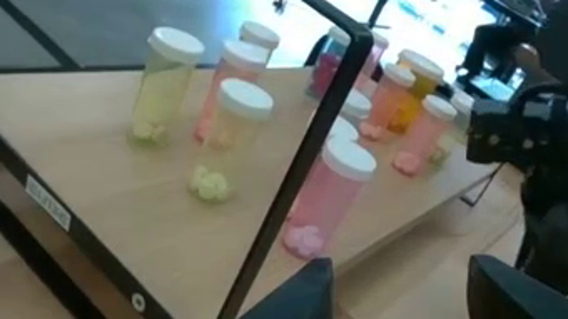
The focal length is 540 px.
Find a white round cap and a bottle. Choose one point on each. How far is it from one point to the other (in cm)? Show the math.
White round cap: at (248, 55), depth ≈ 30.8 cm
Bottle: at (176, 49), depth ≈ 28.1 cm
Difference across the image ≈ 3.3 cm
Depth difference = 30.8 - 28.1 = 2.7 cm
Distance = √(difference across the image² + depth difference²) = √(3.3² + 2.7²) = 4.3 cm
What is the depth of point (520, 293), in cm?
8.5
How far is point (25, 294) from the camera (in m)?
0.248
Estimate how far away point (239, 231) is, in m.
0.279
